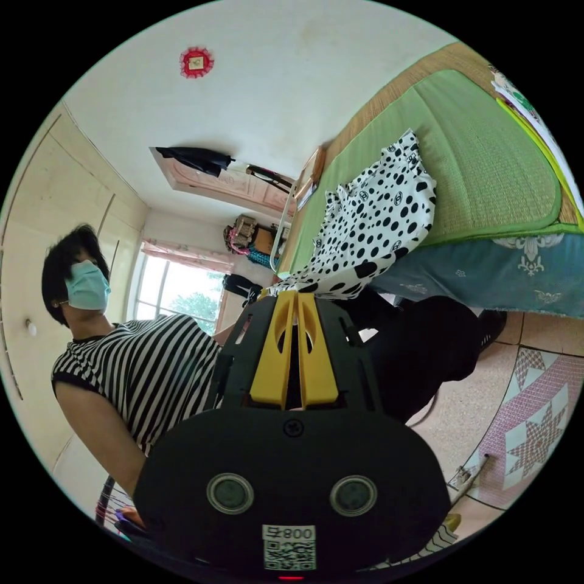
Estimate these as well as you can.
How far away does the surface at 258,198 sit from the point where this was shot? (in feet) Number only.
7.5
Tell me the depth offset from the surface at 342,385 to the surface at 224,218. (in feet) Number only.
9.5
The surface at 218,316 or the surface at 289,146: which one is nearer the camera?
surface at 289,146
